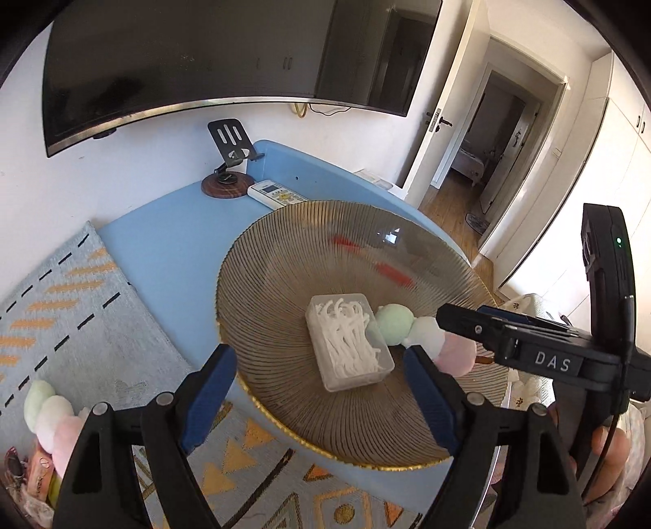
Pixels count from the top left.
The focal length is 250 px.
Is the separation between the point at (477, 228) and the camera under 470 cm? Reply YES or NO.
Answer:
YES
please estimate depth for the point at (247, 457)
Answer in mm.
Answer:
The depth is 147 mm.
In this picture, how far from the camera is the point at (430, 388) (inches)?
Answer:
About 3.1 in.
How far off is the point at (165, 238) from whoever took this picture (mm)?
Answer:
The depth is 274 mm.
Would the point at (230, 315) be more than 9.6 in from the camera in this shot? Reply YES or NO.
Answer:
NO
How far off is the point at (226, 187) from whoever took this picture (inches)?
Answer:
It's 14.4 in away.
